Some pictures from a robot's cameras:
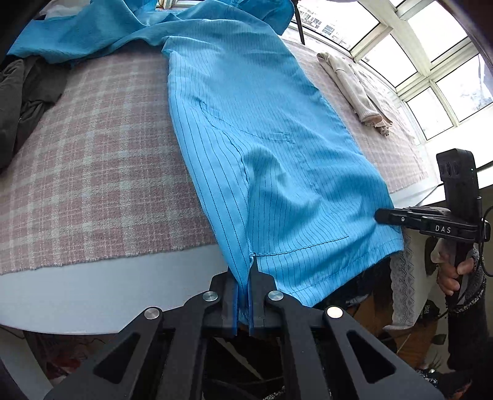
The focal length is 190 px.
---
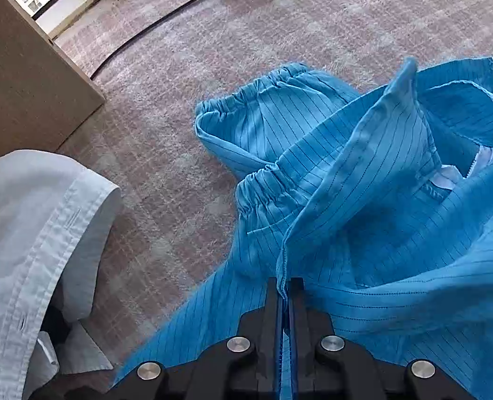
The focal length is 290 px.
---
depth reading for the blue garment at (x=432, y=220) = 13 cm
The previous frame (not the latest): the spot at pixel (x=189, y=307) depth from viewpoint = 7 cm
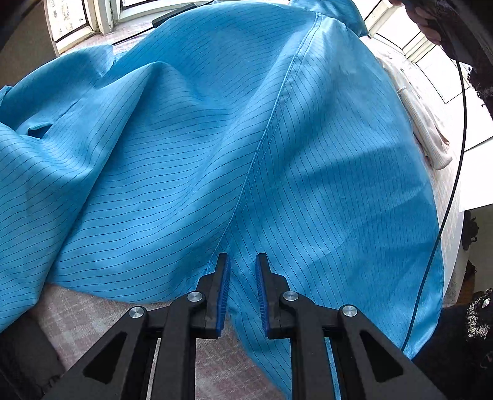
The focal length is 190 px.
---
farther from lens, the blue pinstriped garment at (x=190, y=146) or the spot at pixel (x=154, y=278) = the blue pinstriped garment at (x=190, y=146)
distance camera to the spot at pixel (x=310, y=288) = 13 cm
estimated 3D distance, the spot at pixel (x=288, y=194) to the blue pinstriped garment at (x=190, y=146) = 8 cm
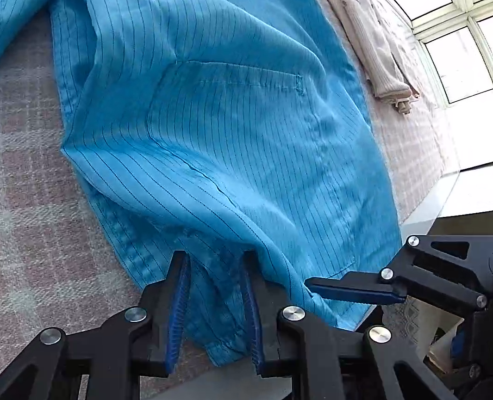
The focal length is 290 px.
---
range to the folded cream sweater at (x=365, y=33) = 39 cm
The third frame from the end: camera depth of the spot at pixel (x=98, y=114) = 21 cm
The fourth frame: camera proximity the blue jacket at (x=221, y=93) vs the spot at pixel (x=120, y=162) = the spot at pixel (x=120, y=162)
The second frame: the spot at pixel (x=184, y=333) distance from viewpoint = 17 cm
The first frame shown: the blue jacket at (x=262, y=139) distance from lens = 22 cm
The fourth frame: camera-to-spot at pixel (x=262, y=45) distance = 18 cm
